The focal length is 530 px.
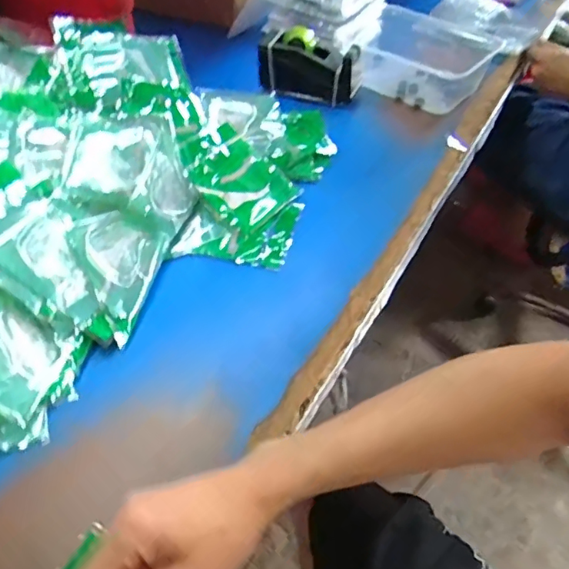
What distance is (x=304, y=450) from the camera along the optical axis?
0.363 m

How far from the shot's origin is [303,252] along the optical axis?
1.996 ft

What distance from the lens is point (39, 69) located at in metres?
0.606

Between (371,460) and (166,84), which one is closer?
(371,460)

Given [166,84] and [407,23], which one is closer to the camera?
[166,84]

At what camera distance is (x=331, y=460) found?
36.3 cm

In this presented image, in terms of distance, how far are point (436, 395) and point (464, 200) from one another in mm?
1065

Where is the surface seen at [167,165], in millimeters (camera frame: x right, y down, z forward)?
(-130, -132, 591)

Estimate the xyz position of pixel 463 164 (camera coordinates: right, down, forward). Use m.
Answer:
(0.254, -0.170, 0.757)

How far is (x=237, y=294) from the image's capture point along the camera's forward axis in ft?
1.847

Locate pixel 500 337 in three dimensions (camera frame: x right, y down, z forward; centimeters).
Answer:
(57.0, 14.1, 140.4)

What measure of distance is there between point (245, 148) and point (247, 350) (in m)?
0.272

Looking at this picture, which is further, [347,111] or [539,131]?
[539,131]

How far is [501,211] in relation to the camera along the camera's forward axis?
1.256 metres

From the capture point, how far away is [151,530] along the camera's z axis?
1.061 feet

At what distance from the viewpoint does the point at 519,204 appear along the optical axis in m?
1.174

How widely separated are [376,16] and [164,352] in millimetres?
747

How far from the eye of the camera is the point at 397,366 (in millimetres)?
1397

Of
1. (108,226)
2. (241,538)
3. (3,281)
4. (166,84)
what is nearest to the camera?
(241,538)

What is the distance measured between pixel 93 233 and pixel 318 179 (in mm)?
290

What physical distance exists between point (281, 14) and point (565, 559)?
1.134 metres

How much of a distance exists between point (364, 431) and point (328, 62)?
600 mm

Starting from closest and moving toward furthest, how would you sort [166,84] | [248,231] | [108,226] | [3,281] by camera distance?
[3,281]
[108,226]
[248,231]
[166,84]
